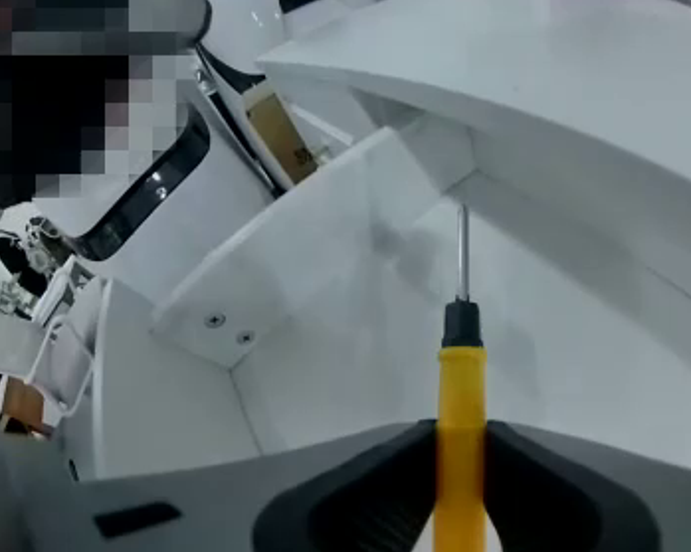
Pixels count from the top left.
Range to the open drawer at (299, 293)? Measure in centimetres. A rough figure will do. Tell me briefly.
Relative to the camera, the open drawer at (299, 293) sits at a depth of 25 centimetres.

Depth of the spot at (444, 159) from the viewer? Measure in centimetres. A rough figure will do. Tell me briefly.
The z-distance from the camera to the spot at (444, 159) is 23 centimetres.

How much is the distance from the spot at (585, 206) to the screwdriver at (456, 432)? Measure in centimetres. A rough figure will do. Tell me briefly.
The screwdriver at (456, 432) lies at a distance from the spot at (585, 206) of about 18 centimetres.

